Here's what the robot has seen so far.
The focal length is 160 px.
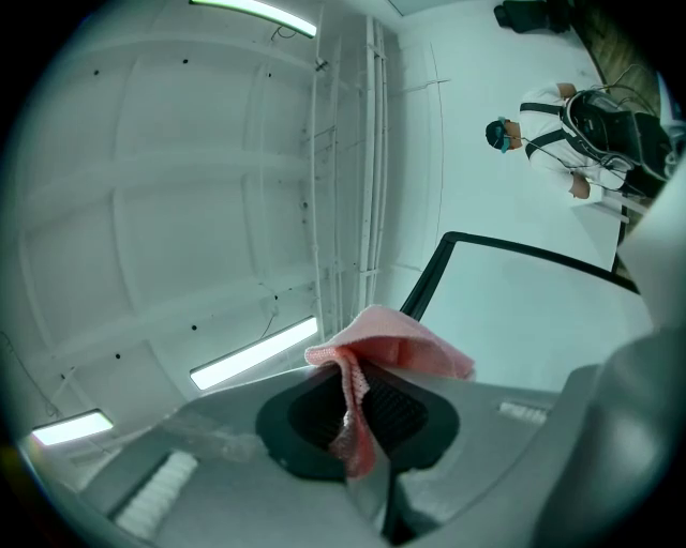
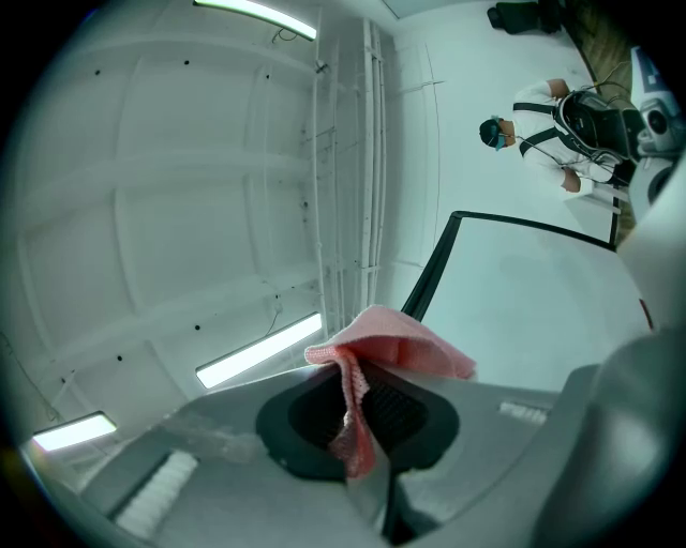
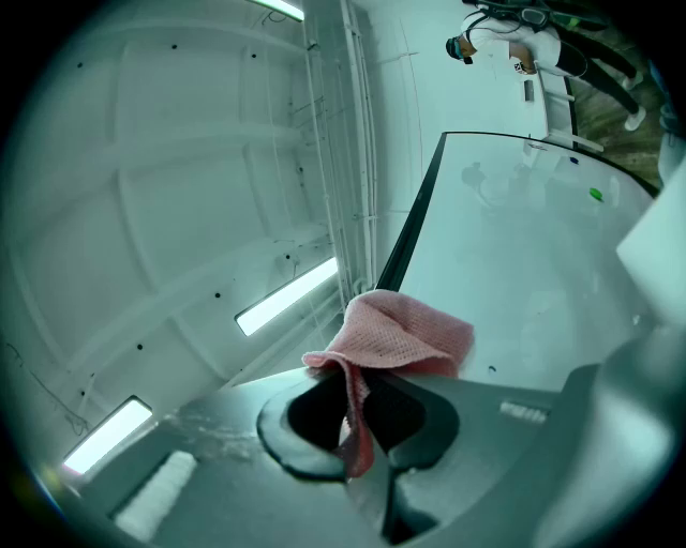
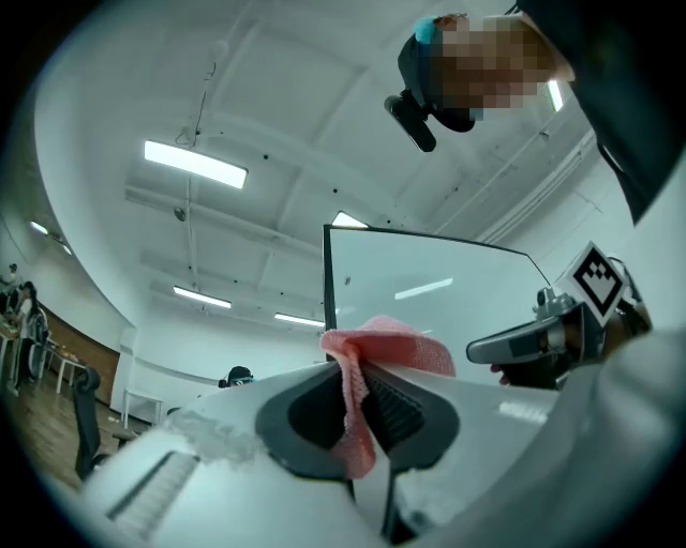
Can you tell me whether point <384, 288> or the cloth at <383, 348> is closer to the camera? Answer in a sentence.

The cloth at <383, 348> is closer to the camera.

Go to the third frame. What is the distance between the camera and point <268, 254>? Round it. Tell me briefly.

Approximately 2.0 m.

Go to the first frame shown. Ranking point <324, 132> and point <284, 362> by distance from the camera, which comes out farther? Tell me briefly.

Farther: point <284, 362>

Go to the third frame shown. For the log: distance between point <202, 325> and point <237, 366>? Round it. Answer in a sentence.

The distance is about 0.8 m.

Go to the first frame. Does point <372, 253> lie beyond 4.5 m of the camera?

no

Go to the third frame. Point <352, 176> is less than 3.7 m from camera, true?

yes

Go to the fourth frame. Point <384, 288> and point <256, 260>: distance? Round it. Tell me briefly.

About 3.0 m, straight-line.

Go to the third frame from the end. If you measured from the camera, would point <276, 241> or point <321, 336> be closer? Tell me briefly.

Point <276, 241>, it seems.

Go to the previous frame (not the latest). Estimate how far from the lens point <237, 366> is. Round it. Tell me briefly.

About 1.8 m.

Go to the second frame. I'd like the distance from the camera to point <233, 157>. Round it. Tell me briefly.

About 1.3 m from the camera.

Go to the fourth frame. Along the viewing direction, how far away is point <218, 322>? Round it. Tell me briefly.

3.3 m.

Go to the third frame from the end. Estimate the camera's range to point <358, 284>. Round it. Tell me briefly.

2.4 m from the camera.

